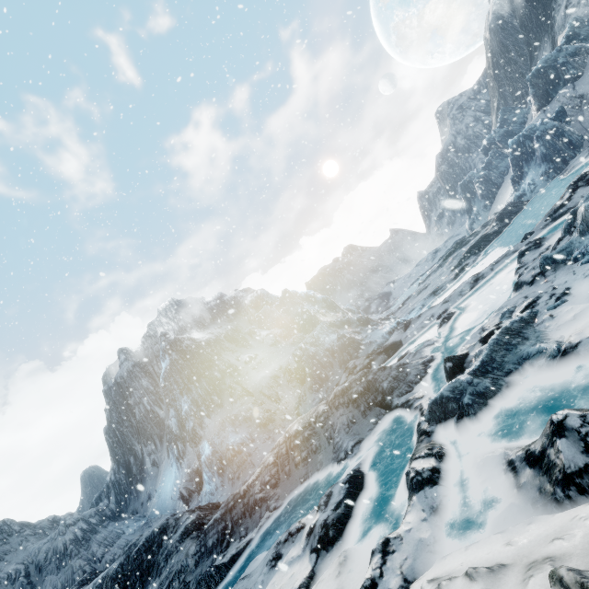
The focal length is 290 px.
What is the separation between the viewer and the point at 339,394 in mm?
13688

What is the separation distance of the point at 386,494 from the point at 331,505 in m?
1.41

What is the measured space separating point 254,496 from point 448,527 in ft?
34.1

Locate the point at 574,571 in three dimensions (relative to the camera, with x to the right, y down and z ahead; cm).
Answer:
(197, 195, 207)

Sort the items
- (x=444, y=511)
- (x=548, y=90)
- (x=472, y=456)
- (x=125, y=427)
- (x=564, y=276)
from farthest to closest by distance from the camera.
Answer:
(x=125, y=427) > (x=548, y=90) > (x=564, y=276) > (x=472, y=456) > (x=444, y=511)

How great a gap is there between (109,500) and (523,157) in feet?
219

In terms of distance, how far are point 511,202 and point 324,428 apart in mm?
31342

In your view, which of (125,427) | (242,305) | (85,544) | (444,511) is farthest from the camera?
(242,305)

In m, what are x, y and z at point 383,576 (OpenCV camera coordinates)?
(1.37, 4.34, 4.53)

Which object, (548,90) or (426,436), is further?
(548,90)

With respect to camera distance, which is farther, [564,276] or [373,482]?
[564,276]

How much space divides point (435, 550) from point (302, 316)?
1547 inches

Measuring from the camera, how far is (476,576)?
3.12m

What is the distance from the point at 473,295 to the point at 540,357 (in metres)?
11.0

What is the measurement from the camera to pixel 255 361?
38.8m

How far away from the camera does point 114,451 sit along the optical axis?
4072 cm

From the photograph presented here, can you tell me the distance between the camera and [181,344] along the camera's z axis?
39000mm

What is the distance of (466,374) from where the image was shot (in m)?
7.66

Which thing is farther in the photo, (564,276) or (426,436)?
(564,276)

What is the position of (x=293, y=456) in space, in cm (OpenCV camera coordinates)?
(-6, 741, 1352)

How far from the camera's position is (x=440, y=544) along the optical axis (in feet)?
15.1

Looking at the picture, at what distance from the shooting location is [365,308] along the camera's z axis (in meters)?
77.5

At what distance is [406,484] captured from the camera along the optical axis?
644 centimetres
